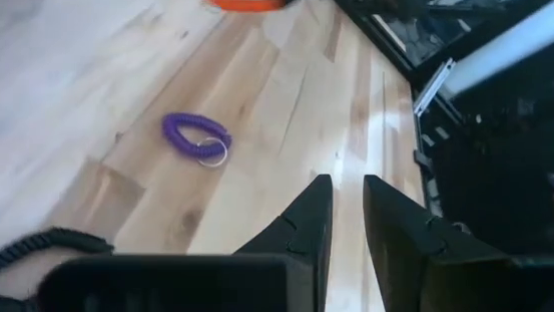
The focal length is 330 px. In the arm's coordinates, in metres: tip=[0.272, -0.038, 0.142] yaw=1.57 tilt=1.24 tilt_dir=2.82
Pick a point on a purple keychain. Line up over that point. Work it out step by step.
Purple keychain: at (195, 138)
Where the gripper would land: (154, 304)
Error right in the image ≈ -0.013 m (measured parallel to the ground, though from here the point appears right of the landing spot)
Error up in the image ≈ 0.126 m
Image right, in the arm's axes = (cos(yaw), sin(yaw)) = (cos(1.57), sin(1.57)) = (0.001, 1.000)
Image up, in the arm's axes = (-sin(yaw), cos(yaw)) = (-1.000, 0.001)
Move = error right × image right + error up × image up = -0.013 × (0.001, 1.000) + 0.126 × (-1.000, 0.001) = (-0.126, -0.013) m
Goal = tip + move = (0.272, -0.038) + (-0.126, -0.013) = (0.146, -0.051) m
Distance to move = √((-0.126)² + (-0.013)²) = 0.127 m
Lined up to begin with (within 0.02 m)? 0.127 ≥ 0.02, so no
